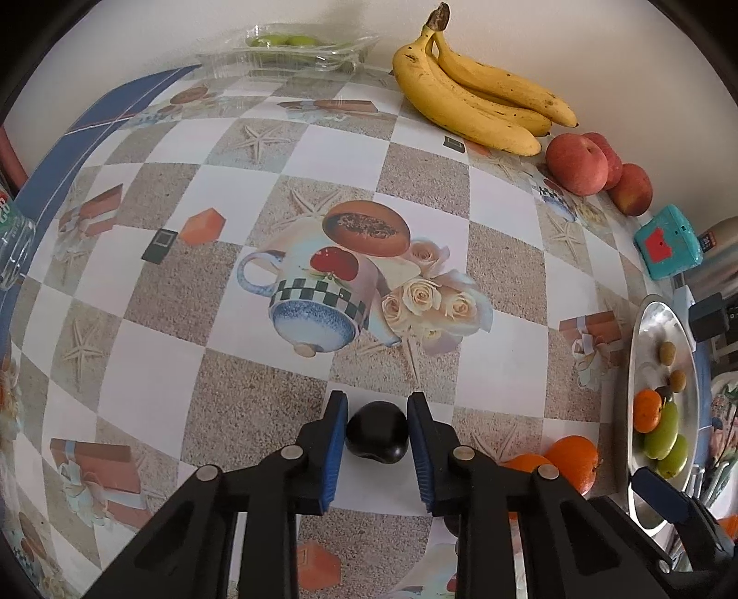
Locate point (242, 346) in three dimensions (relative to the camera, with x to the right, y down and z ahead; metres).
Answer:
(-0.066, 0.011, 0.132)

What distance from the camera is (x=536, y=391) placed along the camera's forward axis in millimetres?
153

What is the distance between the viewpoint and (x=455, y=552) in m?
0.114

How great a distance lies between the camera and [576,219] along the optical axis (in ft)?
0.705

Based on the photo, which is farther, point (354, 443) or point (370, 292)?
point (370, 292)

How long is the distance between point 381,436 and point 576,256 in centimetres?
22.2

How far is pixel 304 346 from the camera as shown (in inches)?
5.45

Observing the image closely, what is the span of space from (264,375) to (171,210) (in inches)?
5.29

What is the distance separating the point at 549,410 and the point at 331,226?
0.588 ft

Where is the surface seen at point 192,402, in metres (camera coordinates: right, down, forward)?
(-0.092, 0.039, 0.118)

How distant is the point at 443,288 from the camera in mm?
161

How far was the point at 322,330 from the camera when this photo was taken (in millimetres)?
142

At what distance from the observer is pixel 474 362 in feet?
0.496

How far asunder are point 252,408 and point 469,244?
0.161 m

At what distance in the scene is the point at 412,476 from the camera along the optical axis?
0.417ft

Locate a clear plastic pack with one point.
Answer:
[294,49]

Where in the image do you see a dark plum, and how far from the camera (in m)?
(377, 436), 0.106 m

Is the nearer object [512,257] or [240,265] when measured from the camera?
[240,265]

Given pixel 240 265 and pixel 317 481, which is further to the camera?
pixel 240 265
